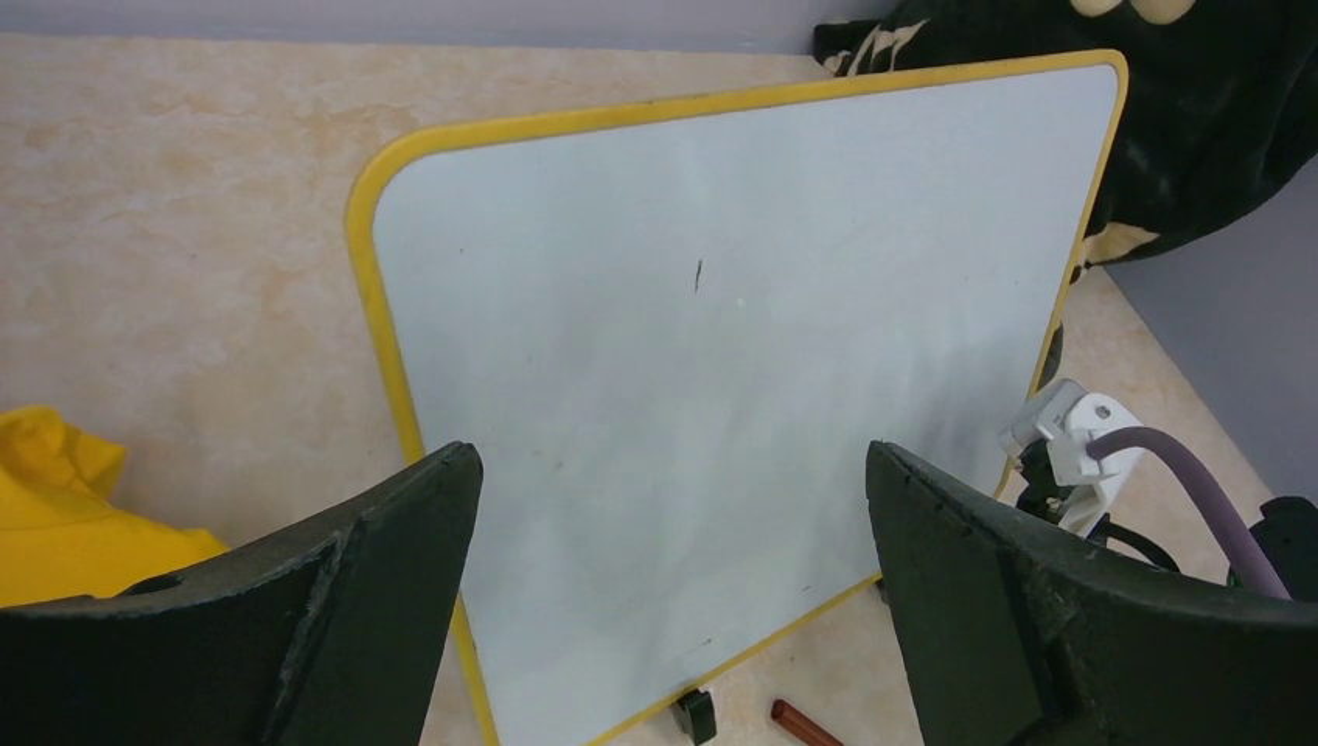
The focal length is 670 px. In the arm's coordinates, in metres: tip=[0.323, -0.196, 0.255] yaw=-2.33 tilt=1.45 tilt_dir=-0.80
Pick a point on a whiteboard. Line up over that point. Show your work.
Whiteboard: pixel (698, 291)
Where the gripper would land: (570, 599)
Error right in the picture ≈ 0.021 m
Error up in the picture ≈ 0.082 m
Picture right, in the arm's axes = (cos(yaw), sin(yaw)) = (cos(-2.33), sin(-2.33)) = (-0.688, -0.725)
Picture up, in the arm's axes = (-sin(yaw), cos(yaw)) = (0.725, -0.688)
Move = error right * picture right + error up * picture up = 0.021 * (-0.688, -0.725) + 0.082 * (0.725, -0.688) = (0.045, -0.072) m
Target = tip + move = (0.323, -0.196) + (0.045, -0.072) = (0.368, -0.268) m
Length of the move = sqrt(0.045^2 + (-0.072)^2) = 0.085 m
Lined up before the move (within 0.02 m)? 0.085 >= 0.02, so no
